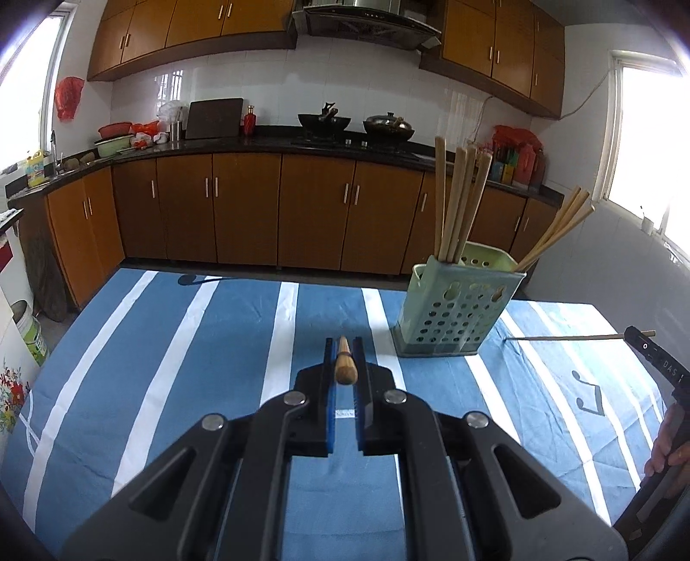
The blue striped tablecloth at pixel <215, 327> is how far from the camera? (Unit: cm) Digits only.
30.7
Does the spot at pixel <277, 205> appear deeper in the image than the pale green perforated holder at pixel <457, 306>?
Yes
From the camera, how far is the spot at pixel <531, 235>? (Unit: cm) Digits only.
150.1
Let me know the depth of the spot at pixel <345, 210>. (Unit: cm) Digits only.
135.6
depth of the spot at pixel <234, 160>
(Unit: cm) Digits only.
114.7
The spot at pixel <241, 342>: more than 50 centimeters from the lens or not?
No
